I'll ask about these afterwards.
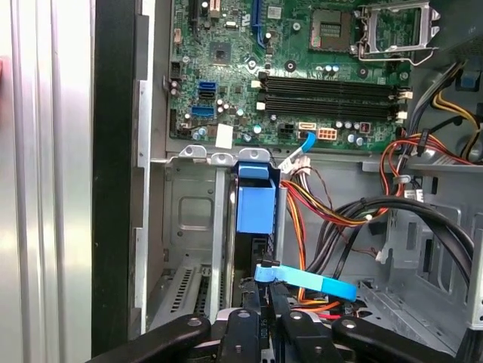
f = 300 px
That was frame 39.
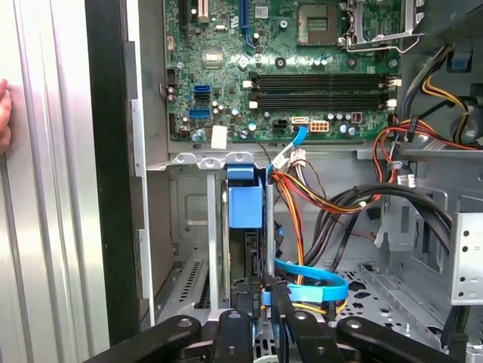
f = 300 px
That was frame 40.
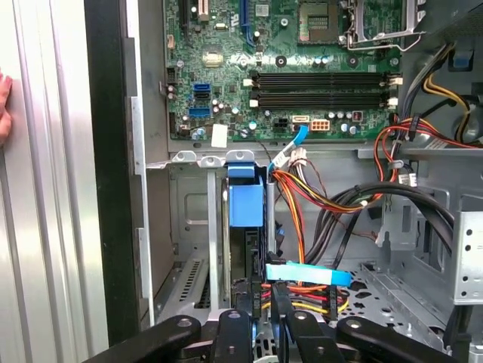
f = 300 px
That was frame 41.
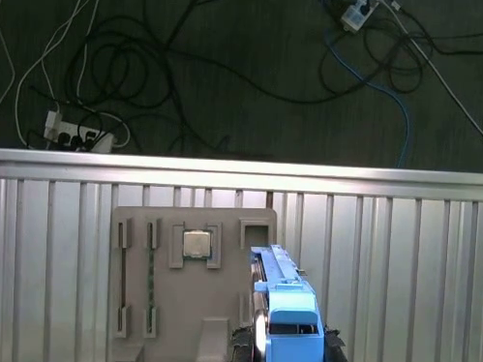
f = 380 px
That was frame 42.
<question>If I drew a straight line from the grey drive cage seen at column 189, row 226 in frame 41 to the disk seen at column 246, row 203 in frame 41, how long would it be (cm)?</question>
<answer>18.2 centimetres</answer>
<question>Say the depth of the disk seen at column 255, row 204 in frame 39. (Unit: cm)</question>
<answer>17.6 centimetres</answer>
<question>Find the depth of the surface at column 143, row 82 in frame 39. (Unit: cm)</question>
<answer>15.7 centimetres</answer>
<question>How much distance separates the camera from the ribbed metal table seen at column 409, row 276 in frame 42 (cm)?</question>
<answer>50.1 centimetres</answer>
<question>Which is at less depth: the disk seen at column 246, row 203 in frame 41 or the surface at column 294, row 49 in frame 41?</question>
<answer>the disk seen at column 246, row 203 in frame 41</answer>
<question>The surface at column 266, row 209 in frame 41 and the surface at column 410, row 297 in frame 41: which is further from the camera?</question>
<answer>the surface at column 410, row 297 in frame 41</answer>
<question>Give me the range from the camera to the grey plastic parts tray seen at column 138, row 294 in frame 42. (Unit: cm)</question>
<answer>48.5 centimetres</answer>
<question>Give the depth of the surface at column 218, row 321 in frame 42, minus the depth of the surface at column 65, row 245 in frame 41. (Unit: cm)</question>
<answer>11.5 centimetres</answer>
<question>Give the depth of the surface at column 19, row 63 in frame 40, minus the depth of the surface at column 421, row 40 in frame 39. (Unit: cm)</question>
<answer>4.7 centimetres</answer>
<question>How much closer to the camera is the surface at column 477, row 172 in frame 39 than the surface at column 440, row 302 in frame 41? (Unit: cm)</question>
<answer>3.9 centimetres</answer>
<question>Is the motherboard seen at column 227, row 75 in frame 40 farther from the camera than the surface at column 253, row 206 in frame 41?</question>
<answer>yep</answer>
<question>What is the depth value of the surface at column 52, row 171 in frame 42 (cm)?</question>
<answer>49.8 centimetres</answer>
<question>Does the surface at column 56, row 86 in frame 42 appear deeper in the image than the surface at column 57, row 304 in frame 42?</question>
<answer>yep</answer>
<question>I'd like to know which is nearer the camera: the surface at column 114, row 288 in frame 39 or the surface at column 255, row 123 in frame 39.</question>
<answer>the surface at column 114, row 288 in frame 39</answer>
